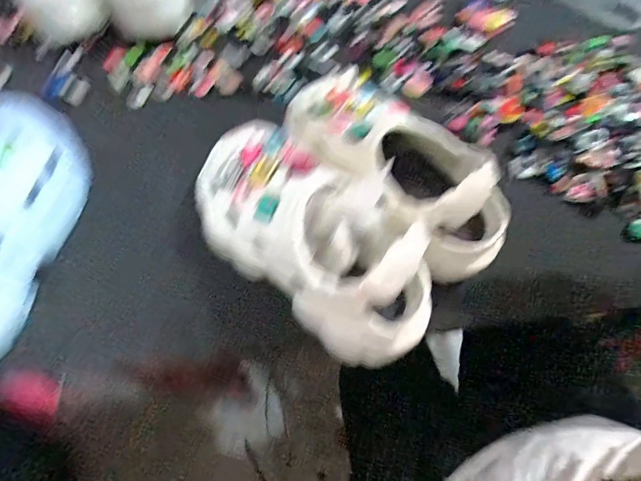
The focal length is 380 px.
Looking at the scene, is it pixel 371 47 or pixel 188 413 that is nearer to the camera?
pixel 371 47

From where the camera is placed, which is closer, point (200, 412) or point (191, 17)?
point (191, 17)

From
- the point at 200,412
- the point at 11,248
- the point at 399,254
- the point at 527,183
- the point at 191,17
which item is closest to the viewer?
the point at 399,254

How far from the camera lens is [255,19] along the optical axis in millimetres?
551

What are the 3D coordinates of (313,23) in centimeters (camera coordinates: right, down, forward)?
(-1.0, -32.4, 57.0)

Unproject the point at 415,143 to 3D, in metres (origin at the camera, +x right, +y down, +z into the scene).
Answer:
(0.087, -0.089, 0.351)

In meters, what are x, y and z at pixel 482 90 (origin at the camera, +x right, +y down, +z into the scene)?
(0.219, -0.203, 0.514)

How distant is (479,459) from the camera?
0.408 meters

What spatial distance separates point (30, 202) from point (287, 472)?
857 mm

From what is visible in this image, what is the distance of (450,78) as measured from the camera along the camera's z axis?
52.7 centimetres

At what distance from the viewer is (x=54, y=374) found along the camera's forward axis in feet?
2.688

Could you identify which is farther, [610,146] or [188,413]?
[188,413]

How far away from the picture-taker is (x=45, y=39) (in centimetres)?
56.2

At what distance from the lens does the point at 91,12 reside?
0.530m

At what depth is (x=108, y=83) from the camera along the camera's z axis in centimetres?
51.2

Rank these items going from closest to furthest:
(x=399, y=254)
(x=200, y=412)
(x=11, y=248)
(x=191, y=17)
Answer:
(x=399, y=254) → (x=11, y=248) → (x=191, y=17) → (x=200, y=412)

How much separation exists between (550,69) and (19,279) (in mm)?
682

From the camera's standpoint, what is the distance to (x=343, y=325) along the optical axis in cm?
30.6

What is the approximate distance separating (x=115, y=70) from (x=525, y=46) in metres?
0.732

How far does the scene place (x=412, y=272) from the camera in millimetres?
292

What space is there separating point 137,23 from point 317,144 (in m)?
0.383

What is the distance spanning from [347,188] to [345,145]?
5.6 centimetres

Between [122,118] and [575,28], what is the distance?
81.9 cm
